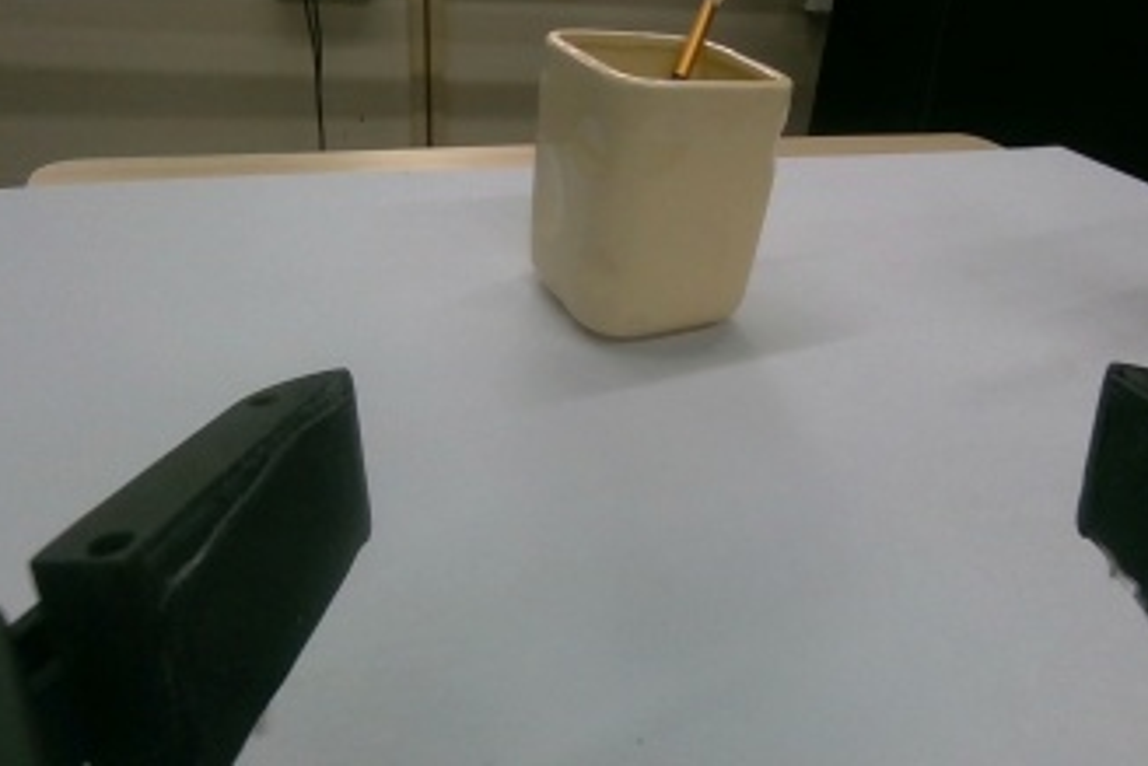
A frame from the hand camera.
Query: Compare the cream square cup at x=659, y=180 with the thin wooden-handled stick at x=701, y=22: which one is closer to the camera?
Result: cream square cup
Query: how wide the cream square cup at x=659, y=180 is? (in inches)
Result: 3.8
